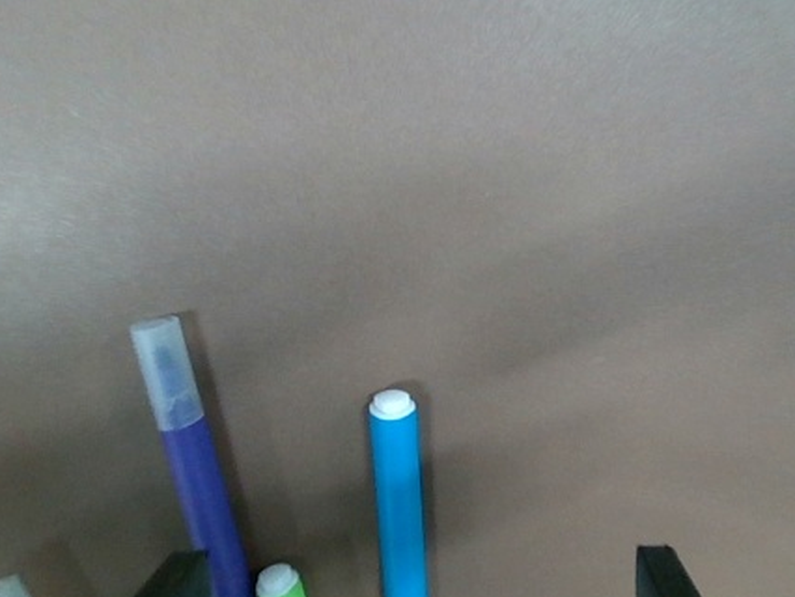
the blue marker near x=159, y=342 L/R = Left.
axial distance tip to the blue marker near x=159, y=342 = 3.0in.
